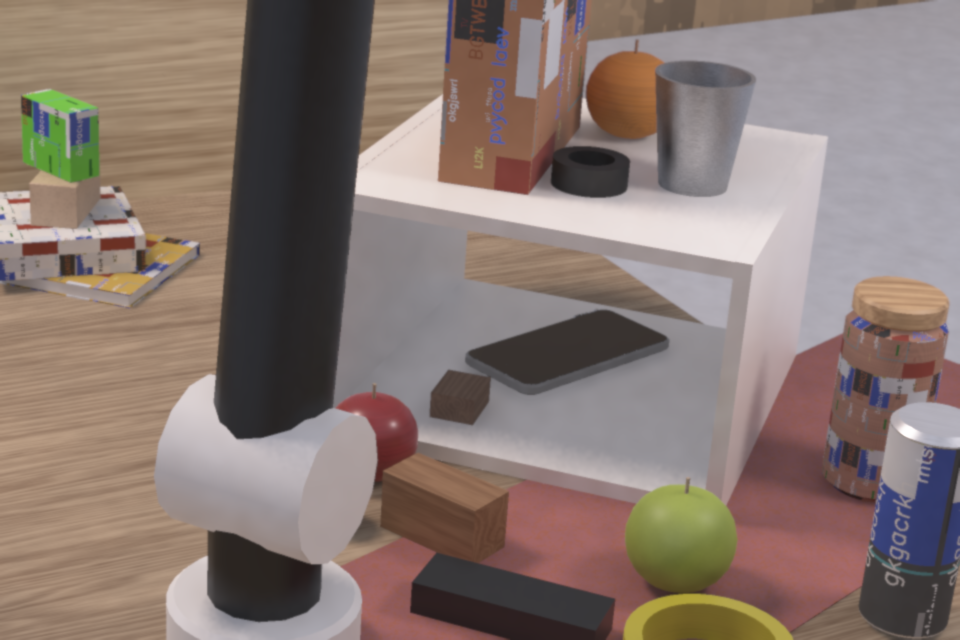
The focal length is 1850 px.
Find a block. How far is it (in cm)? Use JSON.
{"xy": [444, 508], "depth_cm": 112.9}
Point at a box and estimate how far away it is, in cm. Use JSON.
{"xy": [60, 135], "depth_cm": 147.1}
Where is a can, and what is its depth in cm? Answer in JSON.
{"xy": [915, 525], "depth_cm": 105.6}
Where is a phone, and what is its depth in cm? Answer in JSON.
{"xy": [566, 351], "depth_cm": 138.9}
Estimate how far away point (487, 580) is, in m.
1.078
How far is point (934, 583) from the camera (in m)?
1.071
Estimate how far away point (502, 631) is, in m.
1.060
